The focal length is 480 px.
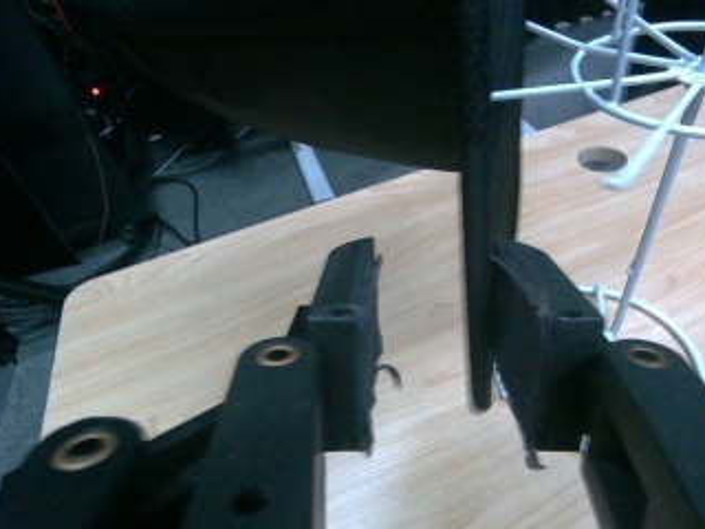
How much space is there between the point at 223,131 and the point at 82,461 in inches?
74.89

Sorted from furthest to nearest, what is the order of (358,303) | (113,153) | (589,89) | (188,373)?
1. (113,153)
2. (188,373)
3. (589,89)
4. (358,303)

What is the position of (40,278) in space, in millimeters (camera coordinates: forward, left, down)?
(1449, 896, 41)

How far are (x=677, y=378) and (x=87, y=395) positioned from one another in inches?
16.20

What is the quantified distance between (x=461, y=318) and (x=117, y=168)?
50.15 inches

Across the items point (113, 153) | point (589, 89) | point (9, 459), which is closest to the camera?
point (589, 89)

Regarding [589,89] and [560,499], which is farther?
[560,499]

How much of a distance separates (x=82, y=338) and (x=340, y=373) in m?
0.420

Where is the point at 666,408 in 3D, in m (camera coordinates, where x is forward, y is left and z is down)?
(0.058, -0.040, 0.019)

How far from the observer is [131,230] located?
151.9cm

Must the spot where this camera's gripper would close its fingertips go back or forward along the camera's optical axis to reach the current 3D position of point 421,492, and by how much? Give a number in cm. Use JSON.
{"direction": "forward", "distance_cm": 16.7}

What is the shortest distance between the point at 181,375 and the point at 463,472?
222mm

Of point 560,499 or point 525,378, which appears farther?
point 560,499

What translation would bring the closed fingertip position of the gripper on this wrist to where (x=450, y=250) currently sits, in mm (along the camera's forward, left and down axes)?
(309, -69, -20)

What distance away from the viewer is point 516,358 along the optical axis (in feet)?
0.280

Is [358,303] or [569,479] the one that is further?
[569,479]

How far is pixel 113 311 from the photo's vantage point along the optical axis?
0.445 m

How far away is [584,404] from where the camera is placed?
0.247 ft

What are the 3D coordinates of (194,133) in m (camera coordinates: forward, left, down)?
(1.885, 0.599, -0.504)

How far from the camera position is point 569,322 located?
72 millimetres

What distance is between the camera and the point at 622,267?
14.62 inches

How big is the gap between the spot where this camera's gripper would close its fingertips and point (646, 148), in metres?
0.089

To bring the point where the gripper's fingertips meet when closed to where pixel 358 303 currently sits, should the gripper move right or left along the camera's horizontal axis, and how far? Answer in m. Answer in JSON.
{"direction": "left", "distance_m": 0.018}

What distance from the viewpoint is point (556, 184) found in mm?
463

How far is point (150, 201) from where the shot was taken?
1653 mm

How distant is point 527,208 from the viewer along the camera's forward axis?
443 millimetres

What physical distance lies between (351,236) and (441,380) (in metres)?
0.179
